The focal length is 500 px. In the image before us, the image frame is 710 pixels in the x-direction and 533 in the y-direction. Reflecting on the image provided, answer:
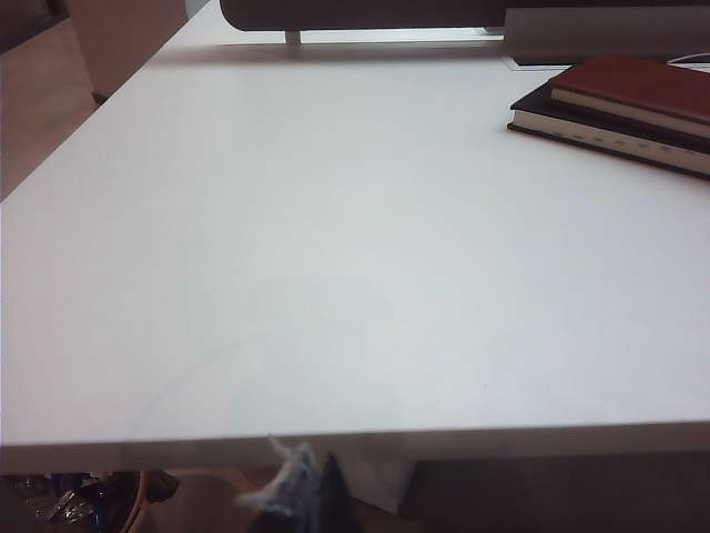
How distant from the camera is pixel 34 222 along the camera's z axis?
1.300ft

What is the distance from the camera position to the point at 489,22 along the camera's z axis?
0.768 m

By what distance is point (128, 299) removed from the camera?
0.321 metres

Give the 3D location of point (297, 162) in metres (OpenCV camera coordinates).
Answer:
(-0.062, -0.098, 0.471)

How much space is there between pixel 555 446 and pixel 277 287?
18.6cm

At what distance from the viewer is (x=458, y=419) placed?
0.246 meters

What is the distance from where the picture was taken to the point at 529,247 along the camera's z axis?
35.7 cm

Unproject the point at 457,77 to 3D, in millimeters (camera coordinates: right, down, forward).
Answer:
(121, -248, 658)

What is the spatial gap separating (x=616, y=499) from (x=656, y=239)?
32.43 inches

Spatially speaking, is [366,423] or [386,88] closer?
[366,423]

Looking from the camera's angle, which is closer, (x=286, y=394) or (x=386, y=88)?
(x=286, y=394)

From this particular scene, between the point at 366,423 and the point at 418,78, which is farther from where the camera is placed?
the point at 418,78

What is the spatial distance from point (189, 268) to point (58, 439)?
13.5cm

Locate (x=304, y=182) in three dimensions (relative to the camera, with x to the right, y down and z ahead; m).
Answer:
(-0.052, -0.074, 0.439)

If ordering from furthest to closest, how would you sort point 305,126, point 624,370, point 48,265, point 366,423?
point 305,126, point 48,265, point 624,370, point 366,423

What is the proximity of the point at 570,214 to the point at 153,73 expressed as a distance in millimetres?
578

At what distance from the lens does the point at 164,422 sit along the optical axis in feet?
0.814

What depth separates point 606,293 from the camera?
0.317 meters

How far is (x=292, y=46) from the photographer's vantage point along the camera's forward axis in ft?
2.576

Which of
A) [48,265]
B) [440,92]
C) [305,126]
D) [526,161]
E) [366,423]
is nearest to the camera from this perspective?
[366,423]

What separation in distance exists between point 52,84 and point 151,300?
3109mm

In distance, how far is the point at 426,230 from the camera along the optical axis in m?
0.376

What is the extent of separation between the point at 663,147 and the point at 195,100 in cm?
49.9
